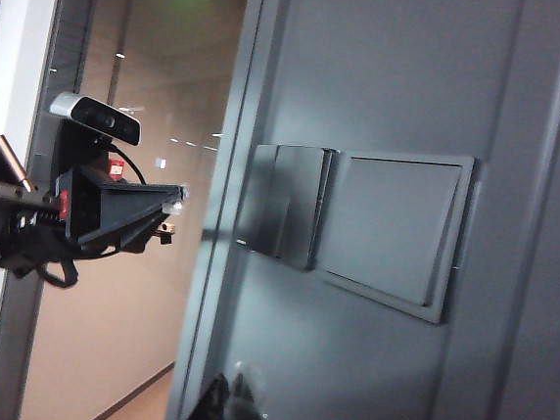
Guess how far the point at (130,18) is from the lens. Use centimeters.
approximately 168.2 centimeters
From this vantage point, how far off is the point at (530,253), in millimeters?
approximately 205 millimeters
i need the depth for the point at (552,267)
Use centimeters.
approximately 19.7 centimeters
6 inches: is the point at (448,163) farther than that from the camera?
yes
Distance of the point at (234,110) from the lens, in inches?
approximately 15.5 inches
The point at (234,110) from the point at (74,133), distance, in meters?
approximately 0.133 meters
